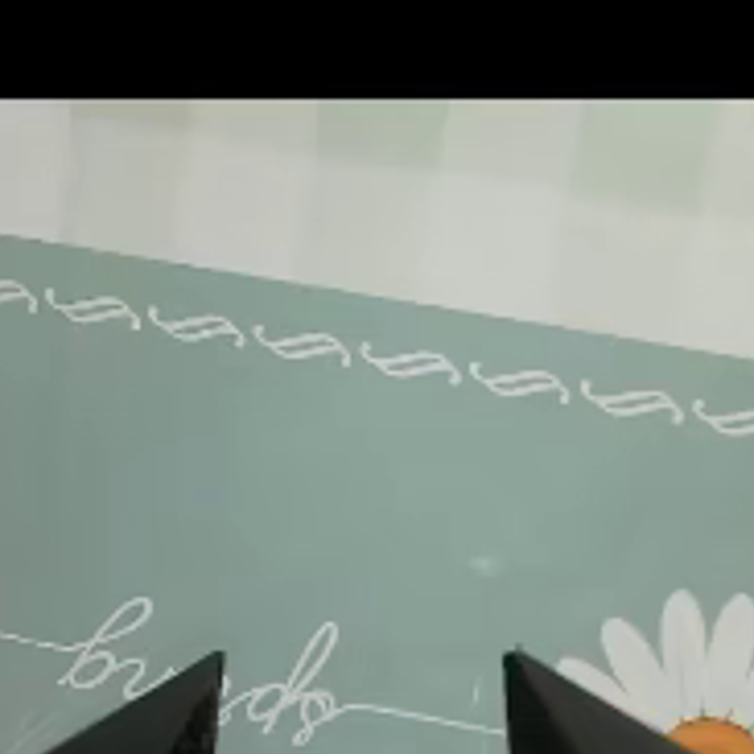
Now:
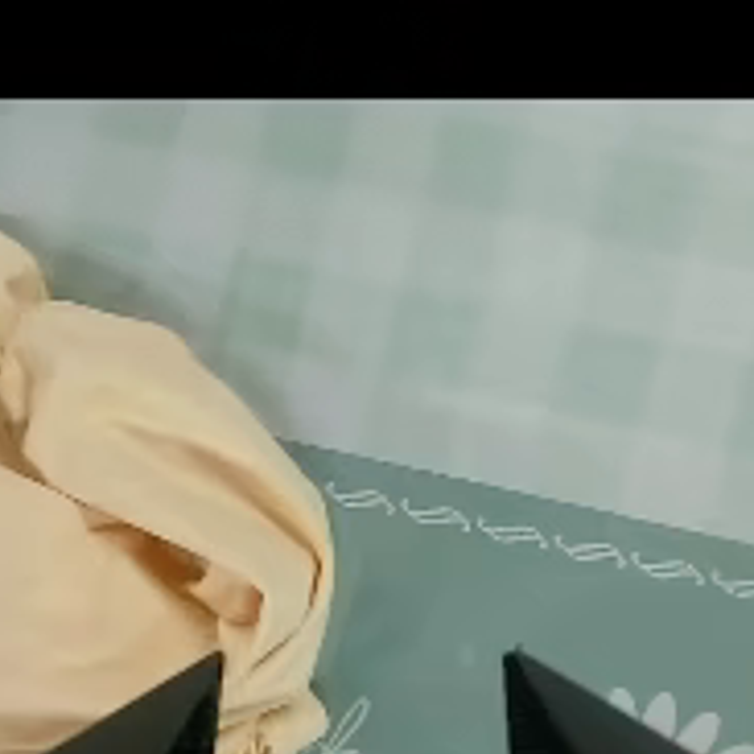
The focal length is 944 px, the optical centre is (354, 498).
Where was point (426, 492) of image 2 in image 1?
[395, 333]
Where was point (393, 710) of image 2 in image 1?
[369, 635]
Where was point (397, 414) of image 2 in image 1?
[346, 221]
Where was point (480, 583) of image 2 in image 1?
[477, 457]
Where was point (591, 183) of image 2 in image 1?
out of view
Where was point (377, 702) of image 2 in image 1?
[346, 626]
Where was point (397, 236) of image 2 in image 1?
out of view
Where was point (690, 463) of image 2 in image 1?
out of view
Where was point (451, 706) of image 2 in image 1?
[447, 626]
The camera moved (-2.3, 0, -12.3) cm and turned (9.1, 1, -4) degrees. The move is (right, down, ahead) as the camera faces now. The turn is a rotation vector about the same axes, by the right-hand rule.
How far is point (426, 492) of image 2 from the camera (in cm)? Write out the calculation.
In image 1: (395, 333)
Lens distortion: small
Without the rotation = (395, 333) rotated by (-9.1, -1, 4) degrees = (384, 487)
Shift in x = 384 - 426 = -42 px
Pixels from centre = 384 - 354 = 30 px
Depth = (focal length * move right - pixels from centre * move ahead) / shift = (944 * (-2.3) - 30 * (-12.3)) / (-42) = (-2171.2 - (-369)) / (-42) = -1802.2 / (-42) = 42.9 cm
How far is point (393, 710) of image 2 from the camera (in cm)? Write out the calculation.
In image 1: (369, 635)
Lens distortion: small
Without the rotation = (369, 635) rotated by (-9.1, -1, 4) degrees = (337, 793)
Shift in y = 793 - 710 = 83 px
Pixels from centre = 793 - 498 = 295 px
Depth = (focal length * move down - pixels from centre * move ahead) / shift = (944 * 0 - 295 * (-12.3)) / 83 = (0 - (-3628.5)) / 83 = 3628.5 / 83 = 43.7 cm
